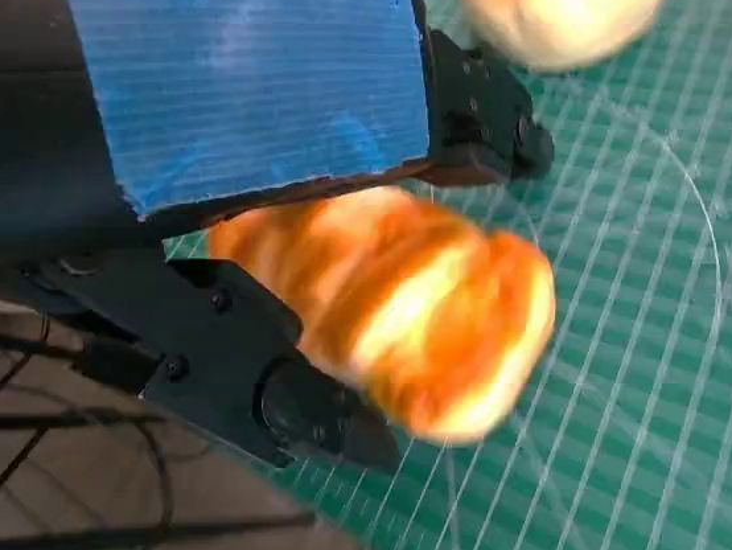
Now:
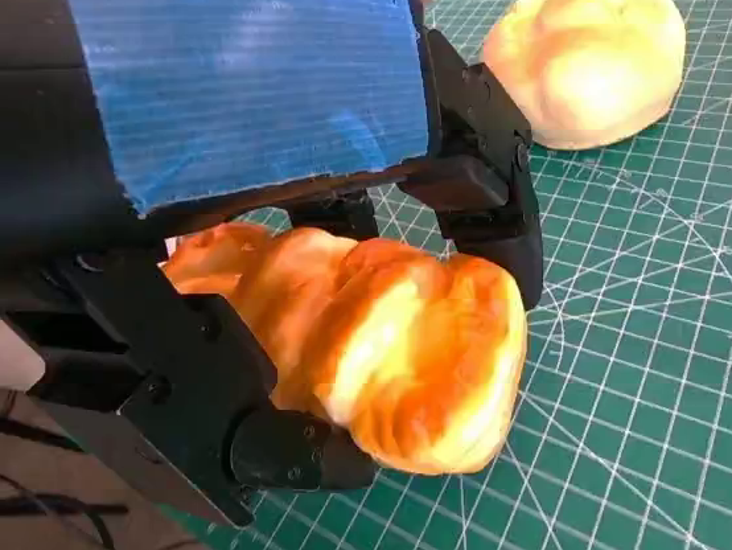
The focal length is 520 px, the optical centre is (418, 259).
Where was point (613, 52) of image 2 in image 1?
out of view
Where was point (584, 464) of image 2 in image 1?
[555, 369]
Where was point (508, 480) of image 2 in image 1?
hidden
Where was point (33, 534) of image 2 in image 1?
[86, 442]
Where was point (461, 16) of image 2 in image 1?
out of view
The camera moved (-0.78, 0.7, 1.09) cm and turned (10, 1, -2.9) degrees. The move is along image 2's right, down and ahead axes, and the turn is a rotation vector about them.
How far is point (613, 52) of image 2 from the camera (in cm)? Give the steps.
Same point in image 1: out of view, so can't triangulate
Estimated depth ≈ 17.9 cm
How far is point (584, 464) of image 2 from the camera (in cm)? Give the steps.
Same point in image 1: (555, 369)
Lens distortion: small
With the camera's turn undone = (555, 369) rotated by (-10, -1, 2.9) degrees = (544, 475)
Shift in x = 544 - 584 = -40 px
Pixels from centre = 544 - 418 = 126 px
Depth = (focal length × move right - pixels from centre × move ahead) / shift = (520 × (-0.78) - 126 × 1.09) / (-40) = (-405.6 - 137.34) / (-40) = -542.94 / (-40) = 13.6 cm
